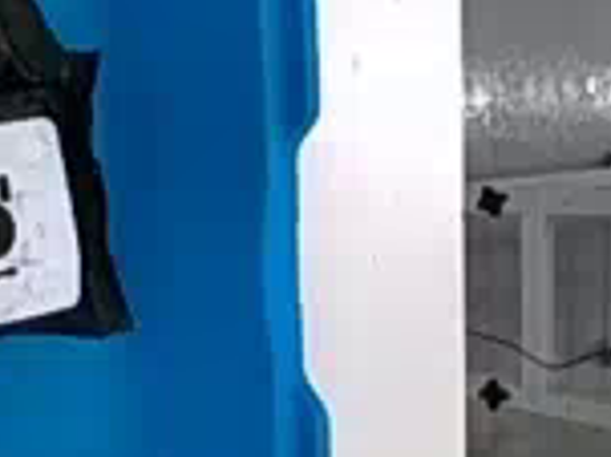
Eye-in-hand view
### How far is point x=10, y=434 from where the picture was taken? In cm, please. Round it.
27 centimeters

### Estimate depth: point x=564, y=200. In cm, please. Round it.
123 centimeters

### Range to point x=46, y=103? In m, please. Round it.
0.24 meters

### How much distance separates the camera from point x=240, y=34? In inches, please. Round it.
10 inches

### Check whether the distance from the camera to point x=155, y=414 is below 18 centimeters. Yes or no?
no

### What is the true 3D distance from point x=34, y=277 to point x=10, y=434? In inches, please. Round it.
3 inches

